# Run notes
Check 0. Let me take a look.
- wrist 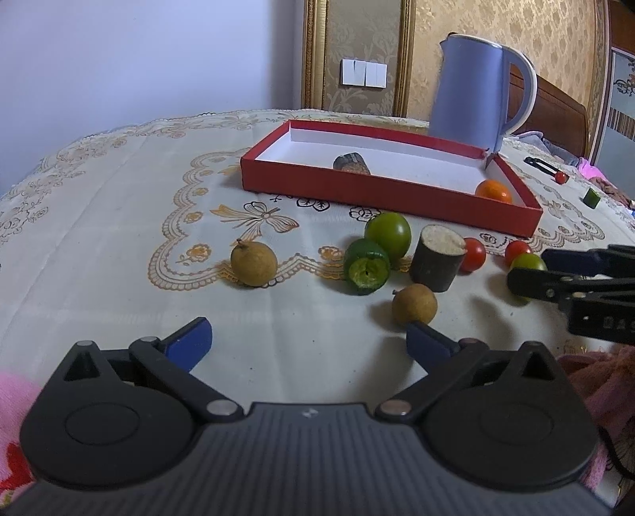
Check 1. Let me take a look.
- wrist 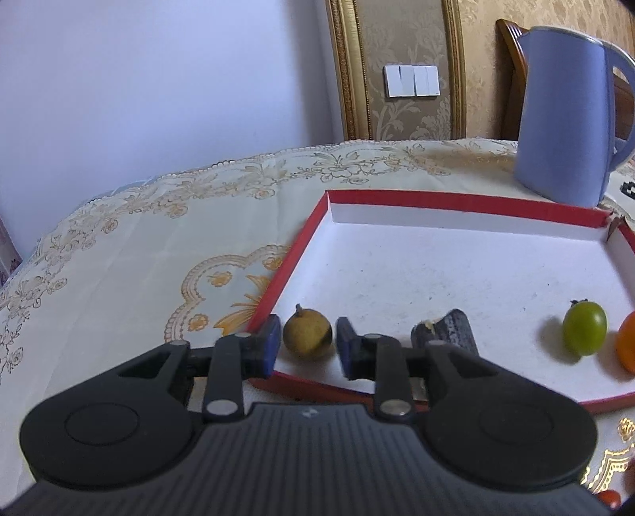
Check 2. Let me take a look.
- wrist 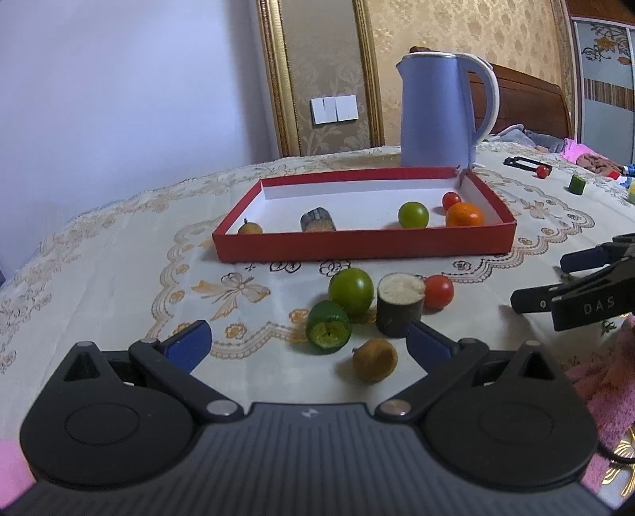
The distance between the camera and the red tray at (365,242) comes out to 26.8 centimeters.
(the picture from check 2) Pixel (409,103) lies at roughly 47.0 centimeters from the camera.
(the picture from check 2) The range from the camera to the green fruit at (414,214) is 29.8 centimeters.
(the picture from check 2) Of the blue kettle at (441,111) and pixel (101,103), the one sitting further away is pixel (101,103).
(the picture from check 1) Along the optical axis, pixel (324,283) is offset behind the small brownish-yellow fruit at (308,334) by 6.5 centimeters.
